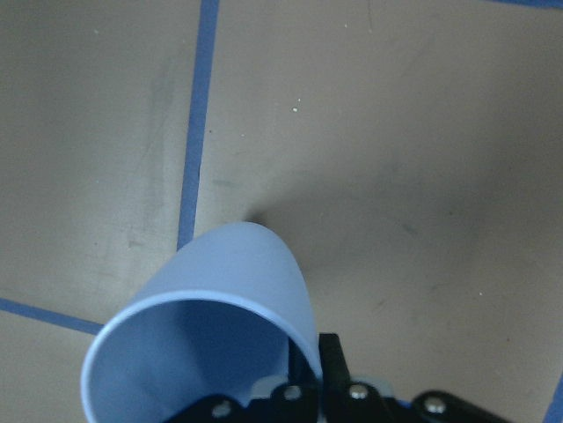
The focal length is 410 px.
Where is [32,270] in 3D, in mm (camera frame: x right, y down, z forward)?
(-172, 41, 280)

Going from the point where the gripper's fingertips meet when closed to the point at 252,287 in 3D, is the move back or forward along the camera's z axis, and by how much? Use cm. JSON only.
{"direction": "back", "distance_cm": 2.7}

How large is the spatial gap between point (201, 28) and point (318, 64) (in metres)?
0.07

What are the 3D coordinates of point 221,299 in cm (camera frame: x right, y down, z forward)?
(-1.8, 2.6, 12.1)

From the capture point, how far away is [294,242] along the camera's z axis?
0.24 metres

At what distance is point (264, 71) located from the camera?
0.722 feet

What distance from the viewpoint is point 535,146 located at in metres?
0.20

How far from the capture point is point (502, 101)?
203 mm

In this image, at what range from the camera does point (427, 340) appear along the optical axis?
9.46 inches

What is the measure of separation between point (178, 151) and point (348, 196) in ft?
0.34

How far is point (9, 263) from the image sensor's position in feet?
0.93

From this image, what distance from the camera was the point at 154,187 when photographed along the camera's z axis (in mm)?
248

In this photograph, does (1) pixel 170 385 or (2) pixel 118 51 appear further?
(2) pixel 118 51

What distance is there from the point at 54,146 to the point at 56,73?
4.4 cm

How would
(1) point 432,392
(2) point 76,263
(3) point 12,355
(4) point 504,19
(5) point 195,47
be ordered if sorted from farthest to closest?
(3) point 12,355 → (2) point 76,263 → (5) point 195,47 → (4) point 504,19 → (1) point 432,392

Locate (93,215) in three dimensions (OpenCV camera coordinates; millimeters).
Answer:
(-121, 2, 261)

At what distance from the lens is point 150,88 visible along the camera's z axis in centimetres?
23.4

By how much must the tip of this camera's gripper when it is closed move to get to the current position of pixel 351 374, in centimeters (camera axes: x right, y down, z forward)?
(3.1, 4.3, 9.4)

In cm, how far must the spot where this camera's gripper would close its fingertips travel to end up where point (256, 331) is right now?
5.5

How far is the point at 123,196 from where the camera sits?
25.3cm

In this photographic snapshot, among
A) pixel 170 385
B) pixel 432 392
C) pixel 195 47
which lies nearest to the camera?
pixel 432 392

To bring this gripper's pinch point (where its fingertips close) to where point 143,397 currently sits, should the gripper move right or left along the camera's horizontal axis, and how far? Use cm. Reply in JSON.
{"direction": "left", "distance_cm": 6.5}

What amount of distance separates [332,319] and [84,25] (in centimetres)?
22.3

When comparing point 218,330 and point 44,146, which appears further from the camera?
point 44,146

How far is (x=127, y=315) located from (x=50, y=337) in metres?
0.21

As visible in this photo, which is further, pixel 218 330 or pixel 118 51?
pixel 118 51

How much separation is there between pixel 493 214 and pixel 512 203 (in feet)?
0.04
